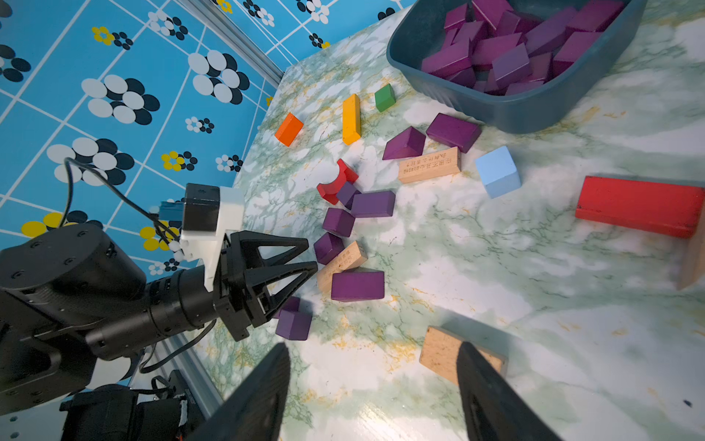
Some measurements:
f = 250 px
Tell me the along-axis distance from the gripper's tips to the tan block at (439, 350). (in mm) 70
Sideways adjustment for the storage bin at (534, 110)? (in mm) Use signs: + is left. -140
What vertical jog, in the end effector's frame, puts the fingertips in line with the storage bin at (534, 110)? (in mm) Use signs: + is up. 69
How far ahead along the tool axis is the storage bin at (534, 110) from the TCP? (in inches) 6.4
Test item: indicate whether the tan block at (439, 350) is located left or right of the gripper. right
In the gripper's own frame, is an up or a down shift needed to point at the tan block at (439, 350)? down
